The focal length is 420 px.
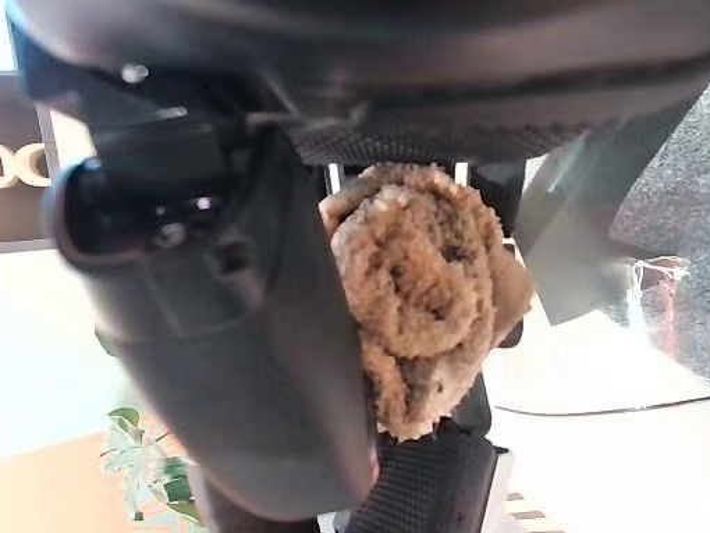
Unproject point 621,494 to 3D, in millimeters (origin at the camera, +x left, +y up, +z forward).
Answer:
(-503, -432, 753)

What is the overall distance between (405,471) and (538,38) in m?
0.172

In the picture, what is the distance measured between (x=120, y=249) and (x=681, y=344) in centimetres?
73.7

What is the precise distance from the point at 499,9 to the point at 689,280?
69.4cm

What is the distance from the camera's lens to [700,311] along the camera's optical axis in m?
0.555

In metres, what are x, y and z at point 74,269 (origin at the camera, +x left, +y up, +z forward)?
(0.037, 0.000, 0.059)

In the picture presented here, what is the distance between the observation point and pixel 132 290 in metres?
0.060

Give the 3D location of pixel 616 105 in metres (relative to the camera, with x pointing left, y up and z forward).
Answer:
(-0.033, 0.020, 0.052)

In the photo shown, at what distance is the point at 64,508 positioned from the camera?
1298 mm

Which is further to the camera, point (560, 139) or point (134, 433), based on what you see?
point (134, 433)

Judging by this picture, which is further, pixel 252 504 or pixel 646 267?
pixel 646 267

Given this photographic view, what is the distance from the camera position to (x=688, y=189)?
0.556m

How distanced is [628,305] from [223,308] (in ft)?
2.439

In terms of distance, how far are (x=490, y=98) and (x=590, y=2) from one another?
0.046ft

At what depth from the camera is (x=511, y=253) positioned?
9.5 cm

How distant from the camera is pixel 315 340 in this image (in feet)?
0.247

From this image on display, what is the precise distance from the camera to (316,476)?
85 millimetres

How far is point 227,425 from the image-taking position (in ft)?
0.244

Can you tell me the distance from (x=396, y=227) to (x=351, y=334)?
2.5cm

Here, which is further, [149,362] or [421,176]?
[421,176]

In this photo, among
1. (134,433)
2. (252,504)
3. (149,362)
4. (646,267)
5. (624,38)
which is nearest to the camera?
(624,38)

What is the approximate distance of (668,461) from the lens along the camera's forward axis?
0.663 m

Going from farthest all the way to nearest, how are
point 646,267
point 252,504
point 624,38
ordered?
point 646,267 > point 252,504 > point 624,38
